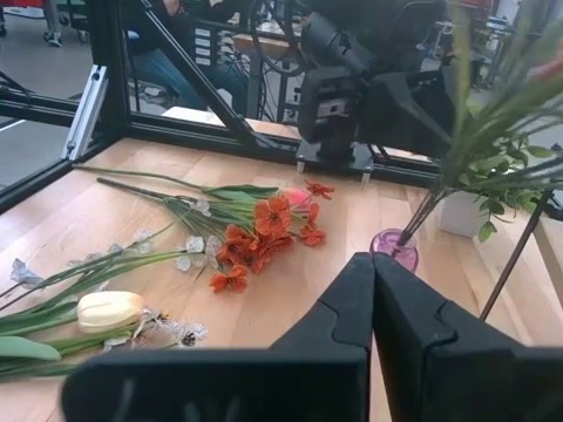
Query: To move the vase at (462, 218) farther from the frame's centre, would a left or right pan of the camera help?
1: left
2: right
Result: 1: left
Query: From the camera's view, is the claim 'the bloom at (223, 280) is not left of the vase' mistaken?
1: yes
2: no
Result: 1: yes
